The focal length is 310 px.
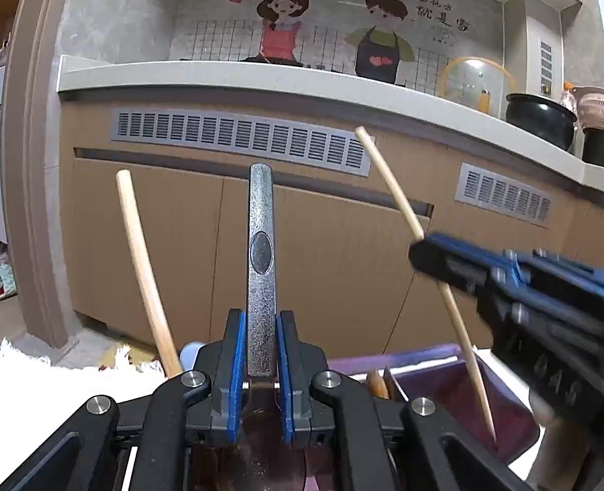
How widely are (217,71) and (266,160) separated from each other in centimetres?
21.2

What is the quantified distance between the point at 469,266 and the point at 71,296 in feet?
3.584

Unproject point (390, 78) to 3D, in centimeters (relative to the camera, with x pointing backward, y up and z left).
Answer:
(-102.7, 62.4, -35.6)

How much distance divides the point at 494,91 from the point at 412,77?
1.111 ft

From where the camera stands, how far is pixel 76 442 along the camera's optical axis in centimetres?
4.7

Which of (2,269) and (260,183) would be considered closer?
(260,183)

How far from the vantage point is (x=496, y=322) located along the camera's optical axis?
88mm

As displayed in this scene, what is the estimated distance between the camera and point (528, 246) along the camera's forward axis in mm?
612

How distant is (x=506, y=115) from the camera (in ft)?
2.201

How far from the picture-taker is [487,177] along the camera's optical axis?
57.3 cm

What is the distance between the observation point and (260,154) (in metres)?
0.607

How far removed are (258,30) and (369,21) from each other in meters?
0.439

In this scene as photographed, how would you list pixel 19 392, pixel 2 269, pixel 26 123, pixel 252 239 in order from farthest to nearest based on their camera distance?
pixel 2 269
pixel 26 123
pixel 19 392
pixel 252 239

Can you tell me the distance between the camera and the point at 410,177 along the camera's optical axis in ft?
1.951

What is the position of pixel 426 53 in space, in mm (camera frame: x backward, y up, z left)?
(-971, 733, -509)

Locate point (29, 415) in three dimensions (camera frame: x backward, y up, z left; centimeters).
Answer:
(-14.3, -13.7, 20.5)

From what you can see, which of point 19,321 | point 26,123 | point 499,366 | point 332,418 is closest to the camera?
point 332,418

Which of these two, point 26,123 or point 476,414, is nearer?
point 476,414

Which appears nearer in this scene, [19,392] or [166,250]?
[19,392]

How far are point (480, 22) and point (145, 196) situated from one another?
1413 millimetres

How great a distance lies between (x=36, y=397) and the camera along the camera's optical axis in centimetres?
16.0

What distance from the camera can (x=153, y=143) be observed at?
0.617 meters

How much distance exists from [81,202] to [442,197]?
897 millimetres
